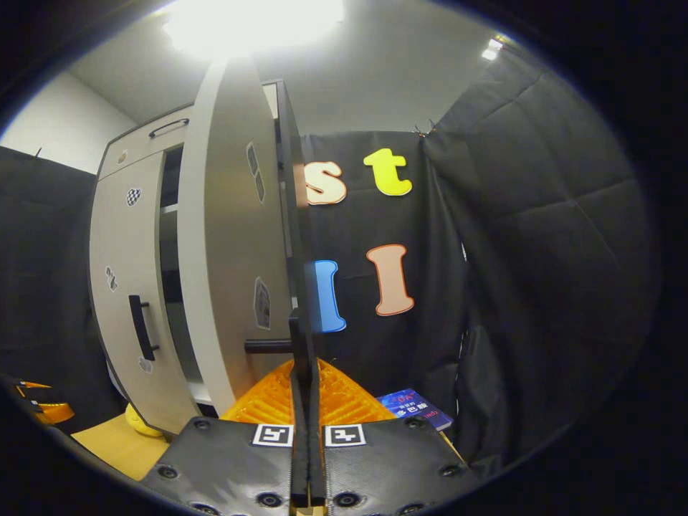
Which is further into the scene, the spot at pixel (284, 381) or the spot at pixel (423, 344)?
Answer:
The spot at pixel (423, 344) is further away.
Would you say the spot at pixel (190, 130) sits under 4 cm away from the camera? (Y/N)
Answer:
N
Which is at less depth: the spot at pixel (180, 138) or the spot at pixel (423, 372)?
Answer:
Going with the spot at pixel (180, 138).
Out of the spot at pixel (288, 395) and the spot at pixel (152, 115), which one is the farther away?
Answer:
The spot at pixel (152, 115).
